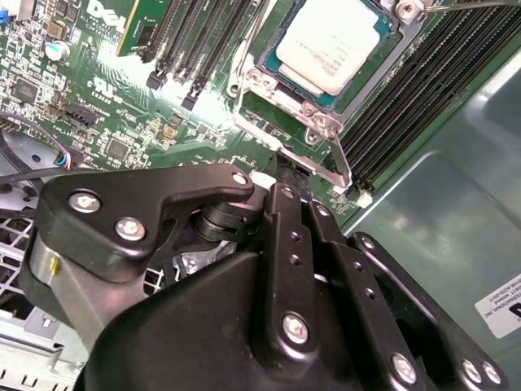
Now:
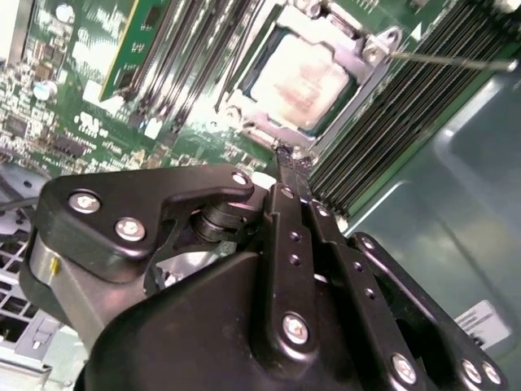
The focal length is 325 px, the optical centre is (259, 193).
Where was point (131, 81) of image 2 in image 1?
[149, 38]
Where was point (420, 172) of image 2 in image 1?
[451, 140]
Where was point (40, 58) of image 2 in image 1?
[52, 15]
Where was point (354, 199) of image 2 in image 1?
[380, 172]
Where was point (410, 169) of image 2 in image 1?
[440, 138]
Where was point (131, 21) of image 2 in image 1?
out of view
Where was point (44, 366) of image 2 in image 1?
[55, 345]
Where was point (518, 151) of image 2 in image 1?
out of view
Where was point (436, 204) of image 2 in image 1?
[473, 171]
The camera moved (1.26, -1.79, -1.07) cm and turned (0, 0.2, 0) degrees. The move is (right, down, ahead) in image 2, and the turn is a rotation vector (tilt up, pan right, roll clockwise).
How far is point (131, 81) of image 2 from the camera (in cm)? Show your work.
Same point in image 1: (149, 38)
Lens distortion: small
Corrected for the turn = (149, 38) rotated by (0, -0.2, 0) degrees = (148, 38)
Parallax in y = 38 - 81 = -43 px
Pixels from centre = 38 - 193 = -155 px
Depth = (focal length × move down - pixels from centre × move ahead) / parallax = (325 × (-1.79) - (-155) × (-1.07)) / (-43) = (-581.75 - 165.85) / (-43) = -747.6 / (-43) = 17.4 cm
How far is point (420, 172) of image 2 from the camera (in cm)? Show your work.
Same point in image 1: (451, 140)
Lens distortion: small
Corrected for the turn = (451, 140) rotated by (0, -0.2, 0) degrees = (449, 140)
Parallax in y = 140 - 172 = -32 px
Pixels from centre = 140 - 193 = -53 px
Depth = (focal length × move down - pixels from centre × move ahead) / parallax = (325 × (-1.79) - (-53) × (-1.07)) / (-32) = (-581.75 - 56.71) / (-32) = -638.46 / (-32) = 20.0 cm
